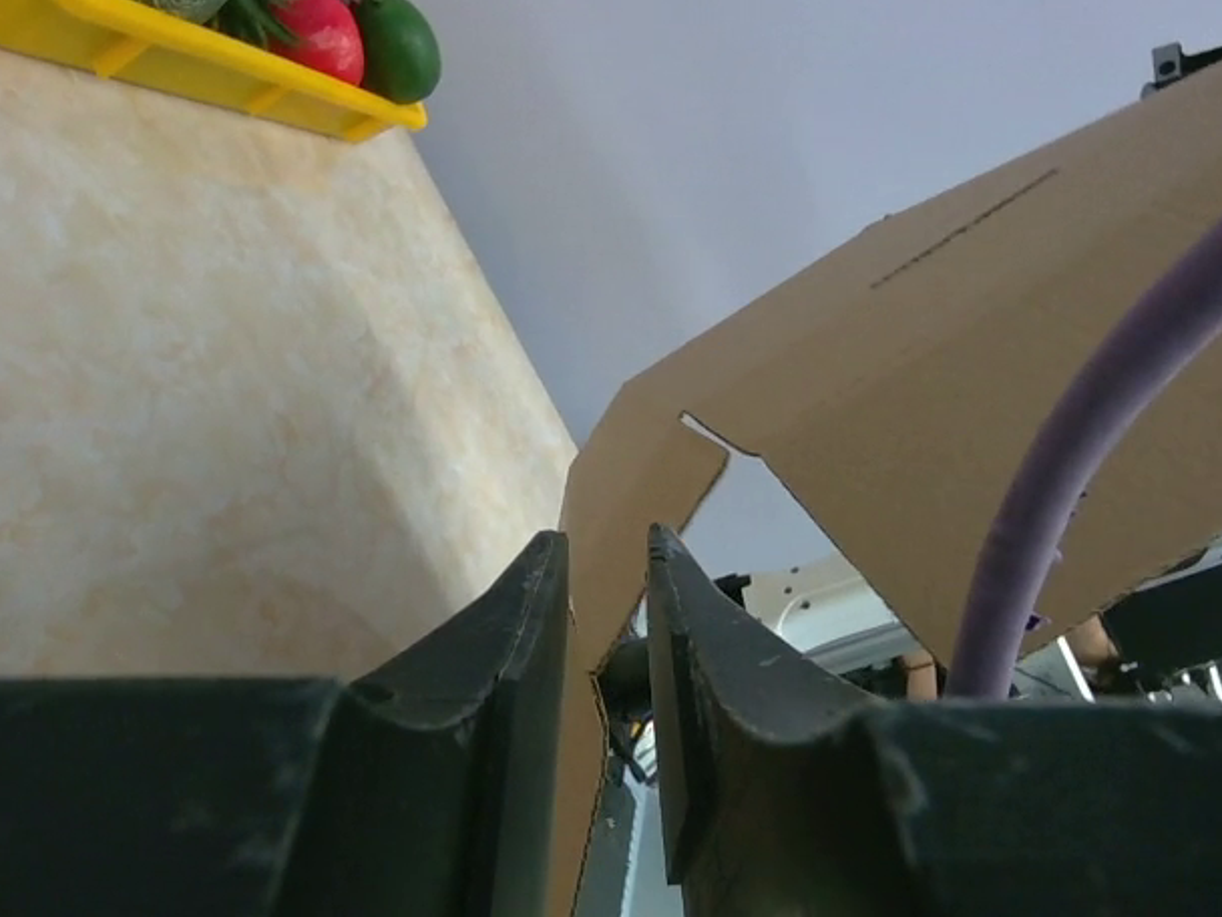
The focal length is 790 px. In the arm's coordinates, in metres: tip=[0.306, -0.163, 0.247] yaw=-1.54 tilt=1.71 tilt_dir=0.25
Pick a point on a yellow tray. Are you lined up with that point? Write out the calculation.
Yellow tray: at (33, 9)
Where the gripper would land if lowered straight down: left of the image
Error right in the image ~ -0.189 m, ignoring height (the point only appears right of the landing spot because of the viewpoint)
Error up in the image ~ 0.282 m
Image right, in the arm's axes = (cos(yaw), sin(yaw)) = (cos(-1.54), sin(-1.54)) = (0.031, -1.000)
Image up, in the arm's axes = (-sin(yaw), cos(yaw)) = (1.000, 0.031)
Move = error right * image right + error up * image up = -0.189 * (0.031, -1.000) + 0.282 * (1.000, 0.031) = (0.276, 0.198) m
Goal = tip + move = (0.306, -0.163) + (0.276, 0.198) = (0.582, 0.035) m
Length of the move = sqrt(0.276**2 + 0.198**2) = 0.340 m
Lined up (within 0.02 m)? 0.340 >= 0.02, so no
